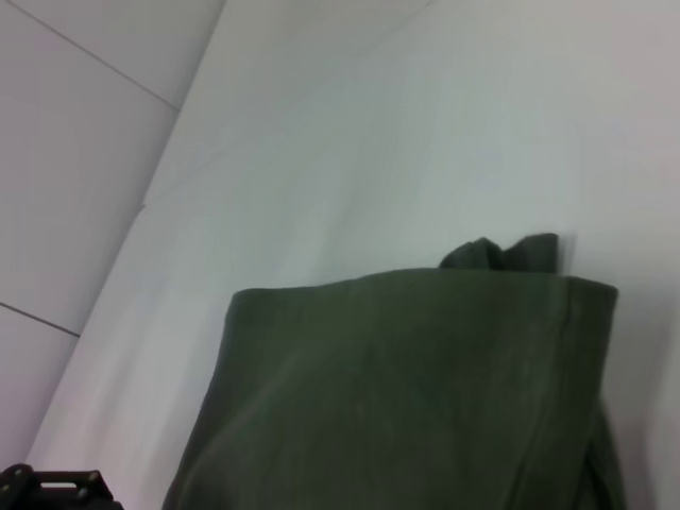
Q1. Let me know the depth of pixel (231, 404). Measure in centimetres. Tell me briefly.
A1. The depth of pixel (231, 404) is 33.8cm.

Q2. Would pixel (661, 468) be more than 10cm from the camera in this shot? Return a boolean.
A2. true

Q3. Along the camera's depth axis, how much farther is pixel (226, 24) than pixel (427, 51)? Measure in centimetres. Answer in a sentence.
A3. Seen from the camera, pixel (226, 24) lies further off than pixel (427, 51) by about 58.7cm.

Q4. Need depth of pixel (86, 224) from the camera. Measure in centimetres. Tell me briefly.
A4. In camera coordinates, pixel (86, 224) has a depth of 93.0cm.

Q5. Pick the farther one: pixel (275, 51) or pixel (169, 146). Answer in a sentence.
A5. Measured from the camera, the farther of pixel (275, 51) and pixel (169, 146) is pixel (169, 146).

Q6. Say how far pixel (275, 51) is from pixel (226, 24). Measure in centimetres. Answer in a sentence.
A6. The direct distance between pixel (275, 51) and pixel (226, 24) works out to 33.1cm.

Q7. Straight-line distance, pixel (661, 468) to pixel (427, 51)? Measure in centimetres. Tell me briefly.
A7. Between pixel (661, 468) and pixel (427, 51), the distance is 34.2cm.

